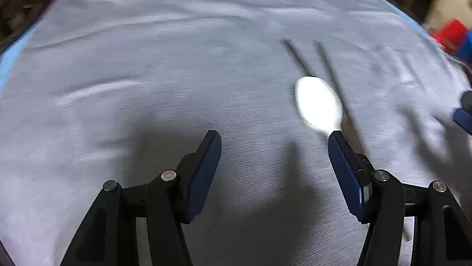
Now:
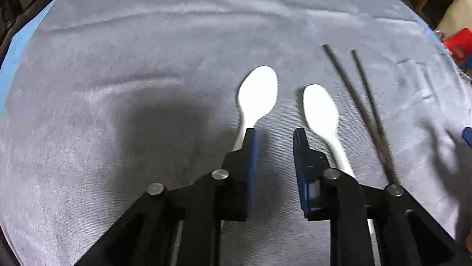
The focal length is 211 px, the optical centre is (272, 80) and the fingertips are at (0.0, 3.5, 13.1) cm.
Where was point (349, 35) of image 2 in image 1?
[315, 29]
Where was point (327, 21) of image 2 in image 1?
[291, 17]
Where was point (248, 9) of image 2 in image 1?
[209, 13]
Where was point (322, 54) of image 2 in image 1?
[282, 48]
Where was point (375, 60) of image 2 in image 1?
[344, 50]
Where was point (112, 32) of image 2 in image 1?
[85, 45]
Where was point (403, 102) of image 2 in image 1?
[378, 89]
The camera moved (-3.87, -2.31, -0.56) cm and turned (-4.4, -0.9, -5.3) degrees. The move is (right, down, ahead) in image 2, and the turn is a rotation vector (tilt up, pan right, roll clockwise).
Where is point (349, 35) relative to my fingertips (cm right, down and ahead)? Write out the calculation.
Match in image 1: (315, 29)
Lens distortion: too large to triangulate
Depth ~ 28.6 cm
Right of the camera ~ 11.1 cm
Down from the camera ~ -6.4 cm
Offset = (right, down, depth) - fingertips = (11.1, -6.4, 28.6) - (0.0, 3.5, 13.1) = (11.1, -9.9, 15.5) cm
Would closing now pinch that exact spot? no
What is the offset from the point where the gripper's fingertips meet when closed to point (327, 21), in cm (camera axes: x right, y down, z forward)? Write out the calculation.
Match in image 1: (291, 17)
Lens distortion: too large to triangulate
Depth ~ 29.4 cm
Right of the camera ~ 8.0 cm
Down from the camera ~ -8.6 cm
Offset = (right, down, depth) - fingertips = (8.0, -8.6, 29.4) - (0.0, 3.5, 13.1) = (8.0, -12.1, 16.3) cm
Would closing now pinch that exact spot? no
